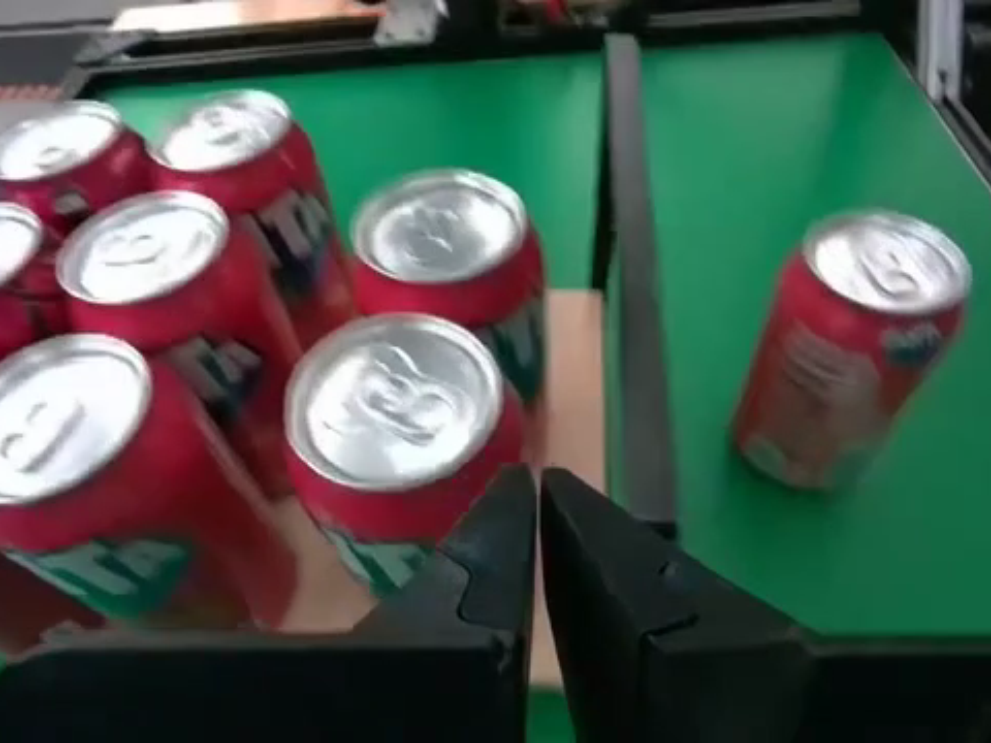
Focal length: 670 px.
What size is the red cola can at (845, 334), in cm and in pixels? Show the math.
Physical span ~ 12.6 cm
Edges: (757, 468), (922, 220)
Span in the image = sqrt((922 - 757)**2 + (468 - 220)**2) = 298 px
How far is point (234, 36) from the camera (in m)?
0.657
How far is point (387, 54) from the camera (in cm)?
61.1
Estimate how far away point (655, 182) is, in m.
0.475
